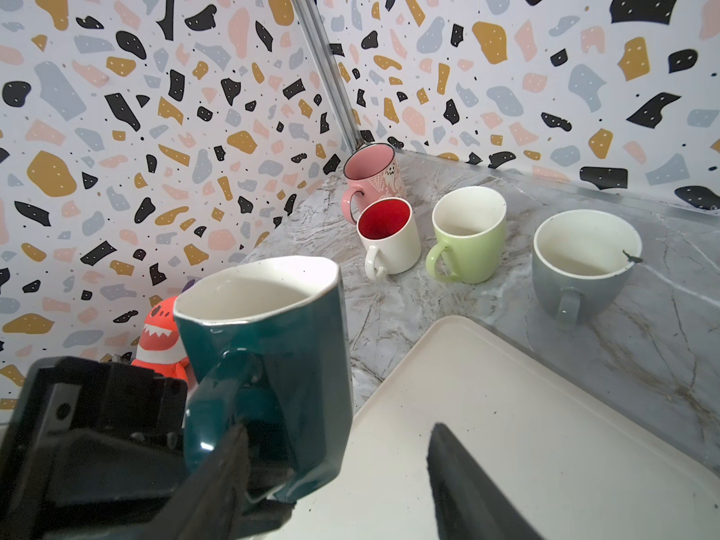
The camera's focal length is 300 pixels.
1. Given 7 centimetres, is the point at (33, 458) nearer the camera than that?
no
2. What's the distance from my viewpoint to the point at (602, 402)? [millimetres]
311 millimetres
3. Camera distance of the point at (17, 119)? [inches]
16.1 inches
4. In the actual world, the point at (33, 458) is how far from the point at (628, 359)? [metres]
0.448 metres
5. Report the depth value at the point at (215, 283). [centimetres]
15.0 centimetres
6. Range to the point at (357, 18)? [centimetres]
55.5 centimetres
